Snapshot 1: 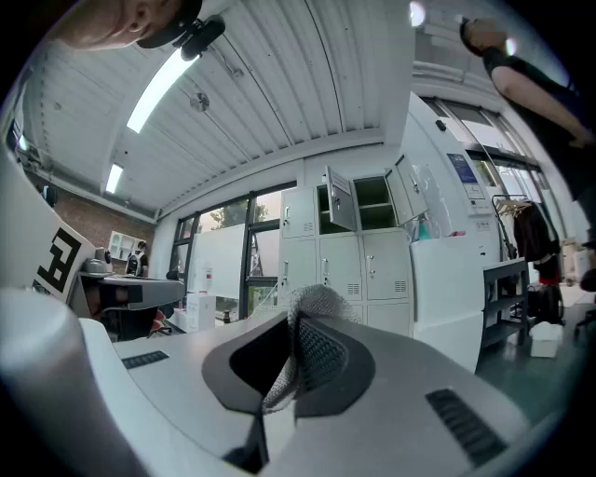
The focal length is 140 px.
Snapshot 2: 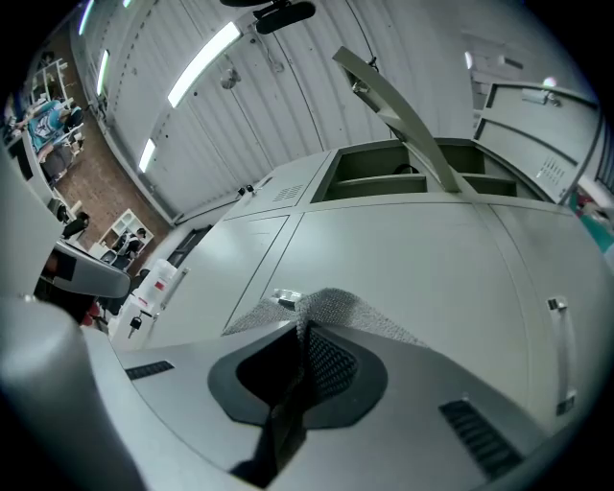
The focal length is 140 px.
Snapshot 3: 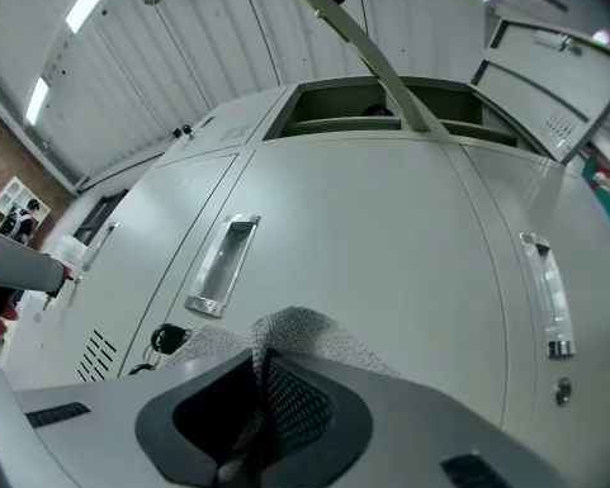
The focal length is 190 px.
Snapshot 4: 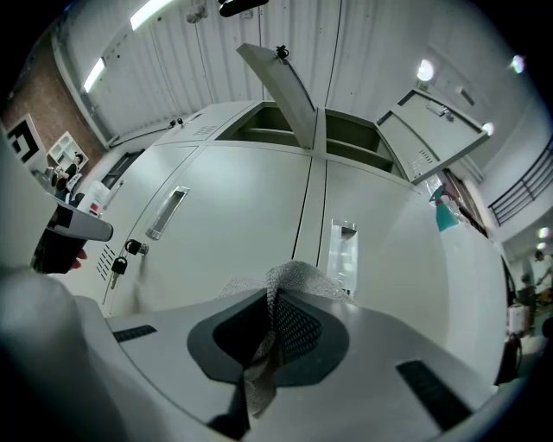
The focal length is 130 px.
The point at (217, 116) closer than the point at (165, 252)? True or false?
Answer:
False.
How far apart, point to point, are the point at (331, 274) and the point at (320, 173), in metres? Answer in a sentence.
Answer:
Taking depth into account, the point at (331, 274) and the point at (320, 173) are 0.18 metres apart.
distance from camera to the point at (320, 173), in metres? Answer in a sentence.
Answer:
The distance from the camera to the point at (320, 173) is 0.23 metres.
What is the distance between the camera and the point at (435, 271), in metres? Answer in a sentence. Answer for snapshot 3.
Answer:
The camera is separated from the point at (435, 271) by 0.13 metres.
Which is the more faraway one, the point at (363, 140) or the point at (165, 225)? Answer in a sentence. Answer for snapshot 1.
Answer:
Between the point at (165, 225) and the point at (363, 140), the one that lies farther from the camera is the point at (165, 225).
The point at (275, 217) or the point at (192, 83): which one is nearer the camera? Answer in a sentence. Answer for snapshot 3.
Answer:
Depth-wise, of the point at (275, 217) and the point at (192, 83), the nearer is the point at (275, 217).
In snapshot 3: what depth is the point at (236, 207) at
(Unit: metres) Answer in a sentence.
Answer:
The point at (236, 207) sits 0.20 metres from the camera.
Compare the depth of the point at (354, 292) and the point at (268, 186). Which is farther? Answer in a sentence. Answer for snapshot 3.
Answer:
For the point at (354, 292) versus the point at (268, 186), the deeper object is the point at (268, 186).
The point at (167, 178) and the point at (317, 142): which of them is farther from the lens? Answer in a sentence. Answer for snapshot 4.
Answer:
Of the point at (167, 178) and the point at (317, 142), the one farther from the camera is the point at (317, 142).
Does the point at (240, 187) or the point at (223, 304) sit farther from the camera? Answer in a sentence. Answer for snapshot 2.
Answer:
Of the point at (240, 187) and the point at (223, 304), the one with the larger depth is the point at (240, 187).
